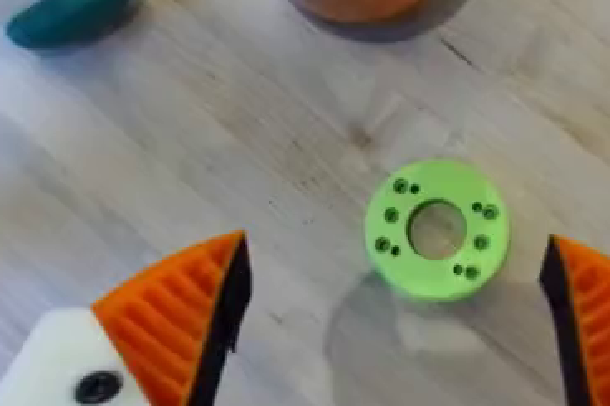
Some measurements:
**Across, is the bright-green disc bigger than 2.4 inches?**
yes

